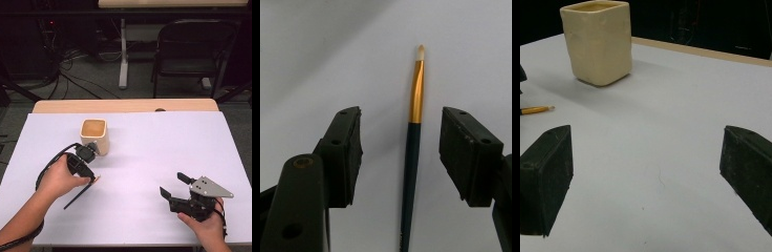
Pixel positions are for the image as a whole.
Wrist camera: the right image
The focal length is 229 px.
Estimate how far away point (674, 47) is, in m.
0.54
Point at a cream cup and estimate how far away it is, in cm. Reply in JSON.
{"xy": [598, 42], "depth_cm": 30.6}
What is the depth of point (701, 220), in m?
0.17
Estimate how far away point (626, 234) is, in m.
0.16
